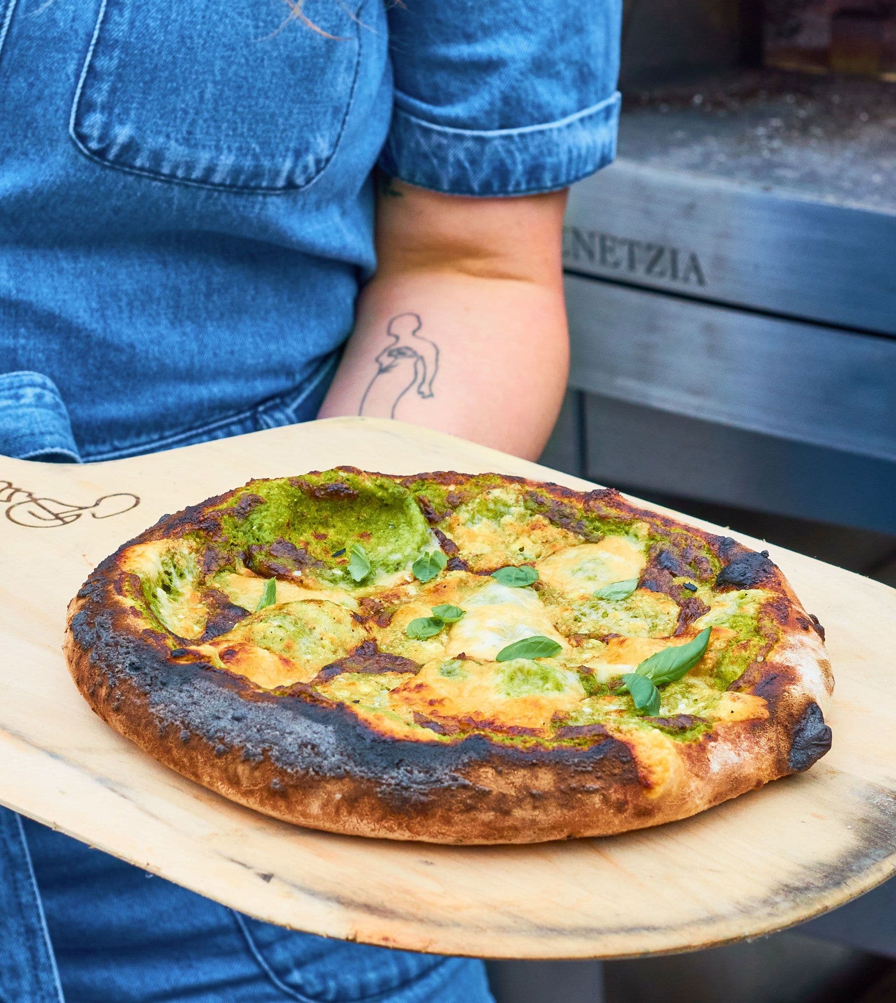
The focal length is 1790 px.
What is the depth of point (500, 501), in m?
0.771
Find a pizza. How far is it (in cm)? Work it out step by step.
Location: (450, 654)
Opposite edges: (71, 630), (830, 684)
Span in pixels = sqrt((830 - 71)**2 + (684 - 630)**2) = 761 px
True span ~ 28.5 cm
Distance from the camera = focal length * true span / span in pixels = 1790 * 28.5 / 761 = 67.0 cm
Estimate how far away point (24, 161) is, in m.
0.793
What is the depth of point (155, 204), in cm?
82.7
